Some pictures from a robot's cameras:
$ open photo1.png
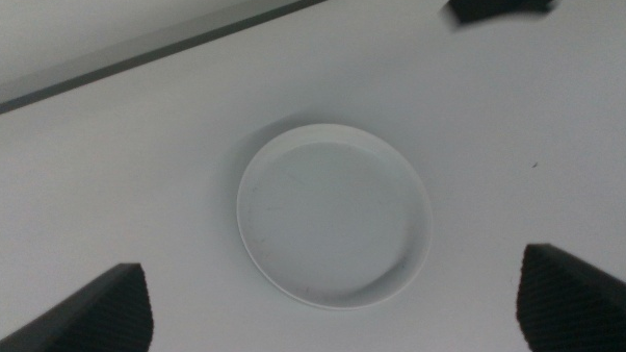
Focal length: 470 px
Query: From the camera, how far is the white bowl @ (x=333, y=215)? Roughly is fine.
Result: 46cm
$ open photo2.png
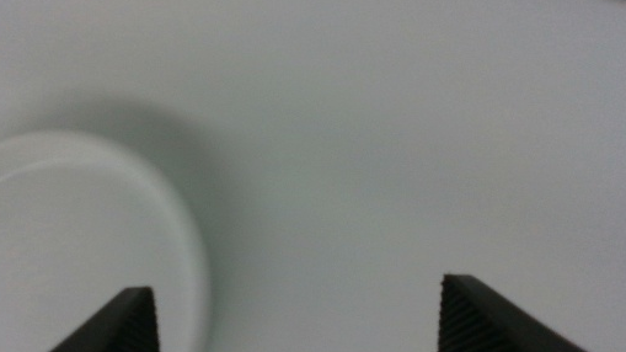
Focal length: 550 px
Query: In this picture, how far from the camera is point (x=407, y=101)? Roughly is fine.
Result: 32cm
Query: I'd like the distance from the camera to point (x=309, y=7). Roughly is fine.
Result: 33cm
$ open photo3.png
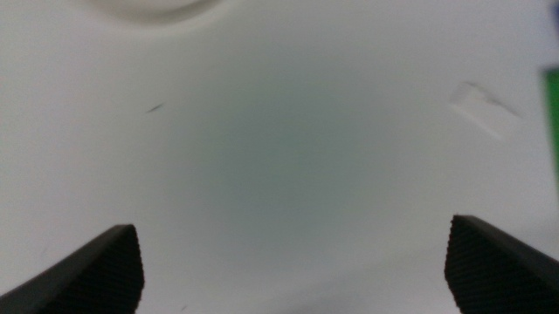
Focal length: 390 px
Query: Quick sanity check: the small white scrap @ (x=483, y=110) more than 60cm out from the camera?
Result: nope
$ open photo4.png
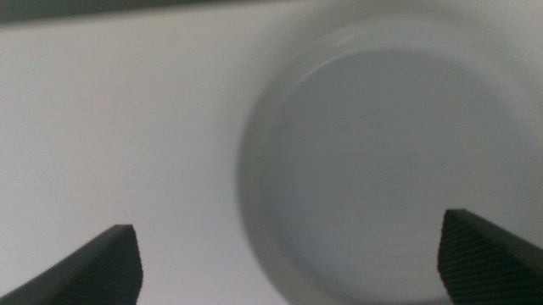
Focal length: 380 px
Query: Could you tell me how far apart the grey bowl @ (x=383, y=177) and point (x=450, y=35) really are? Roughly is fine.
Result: 9cm
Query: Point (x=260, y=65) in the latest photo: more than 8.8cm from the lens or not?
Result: yep
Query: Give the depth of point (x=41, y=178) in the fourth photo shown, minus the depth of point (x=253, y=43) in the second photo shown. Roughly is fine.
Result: -9cm
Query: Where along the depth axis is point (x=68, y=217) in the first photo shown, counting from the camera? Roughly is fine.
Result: 42cm
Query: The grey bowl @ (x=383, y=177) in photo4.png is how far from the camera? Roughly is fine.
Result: 22cm
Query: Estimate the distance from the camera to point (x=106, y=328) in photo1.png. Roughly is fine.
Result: 10cm
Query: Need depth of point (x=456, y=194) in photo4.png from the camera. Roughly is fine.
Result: 22cm
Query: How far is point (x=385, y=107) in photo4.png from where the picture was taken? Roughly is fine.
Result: 22cm
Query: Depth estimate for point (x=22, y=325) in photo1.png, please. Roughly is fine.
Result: 37cm
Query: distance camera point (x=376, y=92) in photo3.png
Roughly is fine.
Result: 32cm
